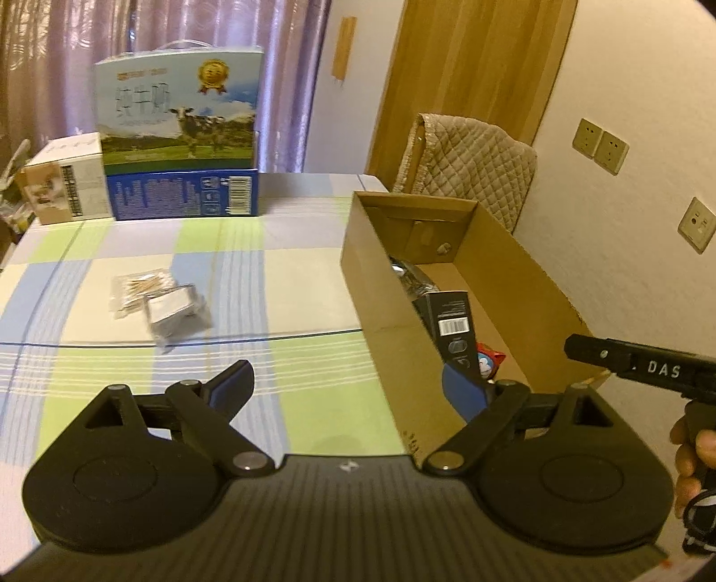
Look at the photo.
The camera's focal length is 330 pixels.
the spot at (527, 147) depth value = 80.4 cm.
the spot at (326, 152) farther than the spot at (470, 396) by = 103.9 cm.
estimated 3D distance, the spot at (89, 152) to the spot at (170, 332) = 37.2 cm.
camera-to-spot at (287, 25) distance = 106.3 cm.
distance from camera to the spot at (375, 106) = 71.7 cm.
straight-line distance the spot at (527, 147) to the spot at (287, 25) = 105.2 cm.
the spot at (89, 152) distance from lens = 41.4 cm.
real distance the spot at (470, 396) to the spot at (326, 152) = 116.7 cm.
